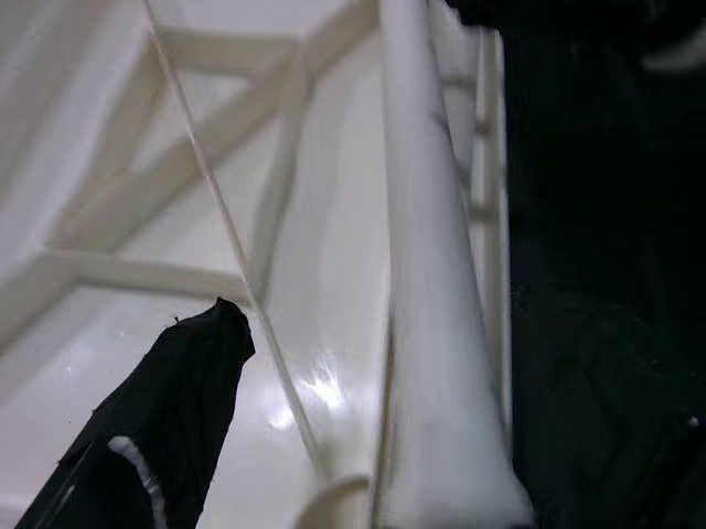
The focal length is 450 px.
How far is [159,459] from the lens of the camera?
2.48 inches

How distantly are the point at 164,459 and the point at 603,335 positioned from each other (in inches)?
2.81

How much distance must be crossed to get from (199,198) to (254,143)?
0.147 ft

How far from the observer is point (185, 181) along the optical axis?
240 mm

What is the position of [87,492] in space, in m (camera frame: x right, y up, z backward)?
(-0.034, -0.028, -0.056)

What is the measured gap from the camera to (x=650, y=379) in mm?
64

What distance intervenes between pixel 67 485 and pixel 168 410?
0.014 m

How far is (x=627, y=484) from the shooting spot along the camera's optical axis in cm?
6.6

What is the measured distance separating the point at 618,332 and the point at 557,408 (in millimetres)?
21

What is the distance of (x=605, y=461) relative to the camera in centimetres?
7.1

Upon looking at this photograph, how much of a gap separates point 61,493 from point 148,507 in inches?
0.47

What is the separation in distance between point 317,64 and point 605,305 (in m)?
0.240

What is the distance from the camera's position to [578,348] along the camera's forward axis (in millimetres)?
81

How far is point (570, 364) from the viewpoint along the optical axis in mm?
83

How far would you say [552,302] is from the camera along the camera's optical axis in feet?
0.300

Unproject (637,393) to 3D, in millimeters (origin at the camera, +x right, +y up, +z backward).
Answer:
(41, -19, -66)

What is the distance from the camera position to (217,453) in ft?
0.273

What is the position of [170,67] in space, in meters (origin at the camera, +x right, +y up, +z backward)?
(-0.113, 0.120, -0.267)
